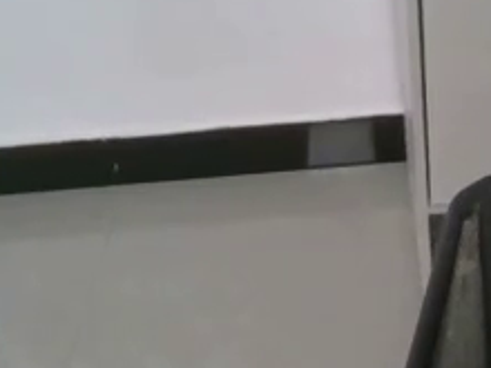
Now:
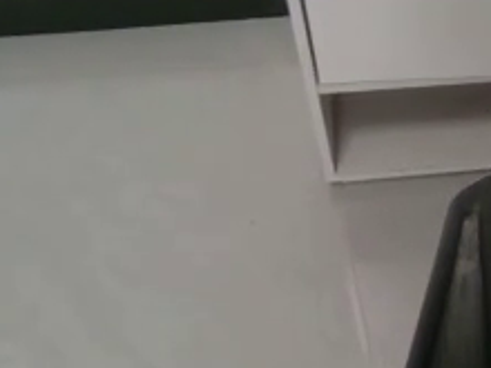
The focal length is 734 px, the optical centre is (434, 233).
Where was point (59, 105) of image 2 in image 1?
[182, 239]
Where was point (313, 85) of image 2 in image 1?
[424, 208]
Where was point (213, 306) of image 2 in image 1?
out of view
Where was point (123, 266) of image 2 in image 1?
out of view
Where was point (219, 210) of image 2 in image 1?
[331, 325]
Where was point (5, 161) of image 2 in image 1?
[135, 287]
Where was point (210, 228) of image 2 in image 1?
[324, 341]
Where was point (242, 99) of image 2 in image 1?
[344, 231]
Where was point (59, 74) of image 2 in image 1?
[181, 214]
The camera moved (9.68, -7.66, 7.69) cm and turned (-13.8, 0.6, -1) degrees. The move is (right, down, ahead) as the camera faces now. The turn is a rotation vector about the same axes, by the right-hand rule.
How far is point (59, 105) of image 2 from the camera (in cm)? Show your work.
Same point in image 1: (182, 239)
Lens distortion: small
Without the rotation = (182, 239) rotated by (13.8, -0.6, 1) degrees = (168, 54)
Shift in x = 168 - 59 = 109 px
Pixels from centre = 168 - 434 = -266 px
Depth = (focal length * move right - pixels from centre * move ahead) / shift = (734 * 9.68 - (-266) * 7.69) / 109 = (7105.12 - (-2045.54)) / 109 = 9150.66 / 109 = 84.0 cm
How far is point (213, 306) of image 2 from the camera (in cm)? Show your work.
Same point in image 1: out of view, so can't triangulate
Depth ~ 70.8 cm
